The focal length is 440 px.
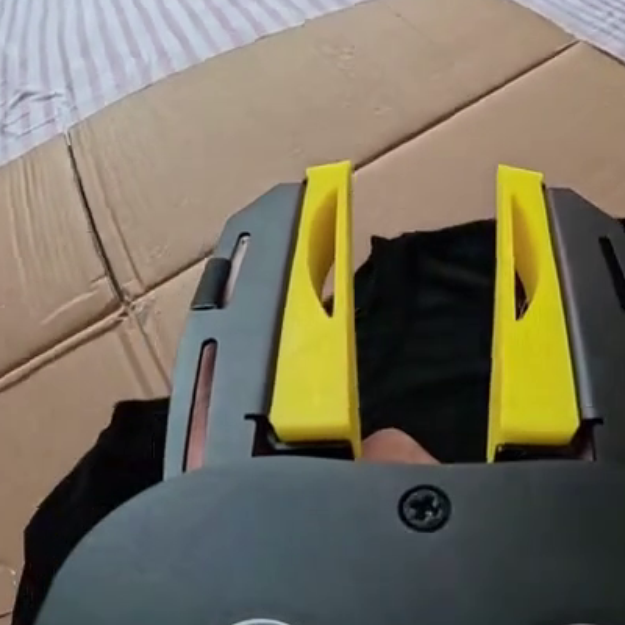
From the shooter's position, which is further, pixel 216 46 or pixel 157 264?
pixel 216 46

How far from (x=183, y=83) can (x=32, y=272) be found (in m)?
0.363

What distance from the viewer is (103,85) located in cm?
67.4

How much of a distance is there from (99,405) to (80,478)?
0.255ft

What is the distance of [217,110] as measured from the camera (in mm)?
590

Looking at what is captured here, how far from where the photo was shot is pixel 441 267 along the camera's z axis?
44.9 centimetres

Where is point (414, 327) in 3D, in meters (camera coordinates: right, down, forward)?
(0.099, 0.017, 0.430)

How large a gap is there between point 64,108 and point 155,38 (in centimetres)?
23.1

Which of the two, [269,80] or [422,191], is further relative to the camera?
[269,80]

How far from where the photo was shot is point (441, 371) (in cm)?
41.0

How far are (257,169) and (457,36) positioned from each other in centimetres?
44.1

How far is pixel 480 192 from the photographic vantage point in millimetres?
494

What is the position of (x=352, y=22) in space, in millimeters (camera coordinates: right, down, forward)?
(54, -502, 657)

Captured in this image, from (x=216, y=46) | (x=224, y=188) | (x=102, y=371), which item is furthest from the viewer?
(x=216, y=46)

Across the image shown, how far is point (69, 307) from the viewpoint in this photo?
487mm

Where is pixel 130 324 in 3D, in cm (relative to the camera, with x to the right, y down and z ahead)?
(-19.7, 2.1, 47.4)

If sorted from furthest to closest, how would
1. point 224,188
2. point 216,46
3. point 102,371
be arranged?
1. point 216,46
2. point 224,188
3. point 102,371

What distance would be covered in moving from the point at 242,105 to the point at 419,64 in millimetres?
287

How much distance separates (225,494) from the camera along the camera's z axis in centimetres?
6.2

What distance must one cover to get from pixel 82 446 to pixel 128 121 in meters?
0.449

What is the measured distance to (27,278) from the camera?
0.507m

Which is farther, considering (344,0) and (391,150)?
(344,0)

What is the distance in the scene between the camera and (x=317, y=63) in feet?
2.022
